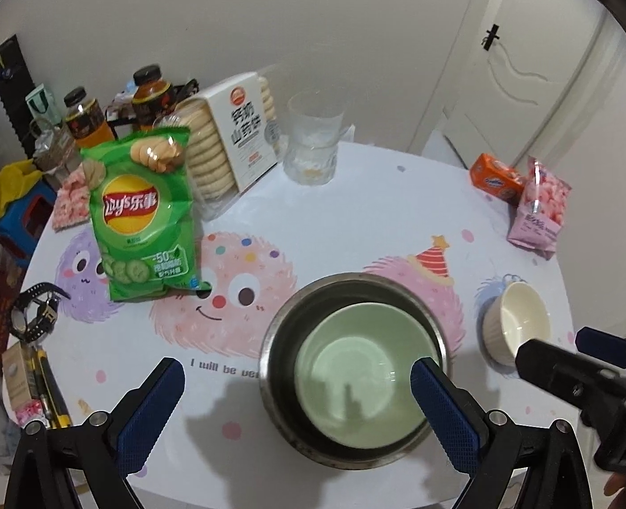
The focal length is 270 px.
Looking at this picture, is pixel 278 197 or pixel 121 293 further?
pixel 278 197

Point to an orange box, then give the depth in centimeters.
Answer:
(497, 178), 41.6 centimeters

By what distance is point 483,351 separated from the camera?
300 mm

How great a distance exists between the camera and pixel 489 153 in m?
1.402

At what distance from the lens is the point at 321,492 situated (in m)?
0.205

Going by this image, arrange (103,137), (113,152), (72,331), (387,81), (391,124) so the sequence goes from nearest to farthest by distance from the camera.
(113,152)
(72,331)
(103,137)
(387,81)
(391,124)

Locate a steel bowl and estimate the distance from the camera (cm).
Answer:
(297, 320), 24.3 cm

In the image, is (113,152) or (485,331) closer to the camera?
(113,152)

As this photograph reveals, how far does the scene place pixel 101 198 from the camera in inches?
8.24

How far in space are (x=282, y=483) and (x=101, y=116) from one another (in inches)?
22.70

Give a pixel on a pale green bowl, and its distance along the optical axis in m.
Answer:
[363,369], 0.230 m

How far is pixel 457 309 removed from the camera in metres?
0.325

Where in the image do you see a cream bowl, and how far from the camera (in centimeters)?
[519, 320], 31.3 centimeters

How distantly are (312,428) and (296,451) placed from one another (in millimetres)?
63

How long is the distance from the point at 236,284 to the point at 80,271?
0.239 metres

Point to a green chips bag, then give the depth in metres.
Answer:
[143, 218], 0.235 metres

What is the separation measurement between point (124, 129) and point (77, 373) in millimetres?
890

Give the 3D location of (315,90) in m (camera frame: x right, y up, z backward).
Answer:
(0.015, 0.612, -0.893)

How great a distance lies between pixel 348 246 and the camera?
1.147 feet

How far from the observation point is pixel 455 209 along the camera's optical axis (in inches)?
16.27

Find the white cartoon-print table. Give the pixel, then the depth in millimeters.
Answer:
(341, 218), 371 millimeters

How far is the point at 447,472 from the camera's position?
22.0 cm

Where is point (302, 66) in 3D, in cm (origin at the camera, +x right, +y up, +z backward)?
(-2.8, 66.4, -80.1)
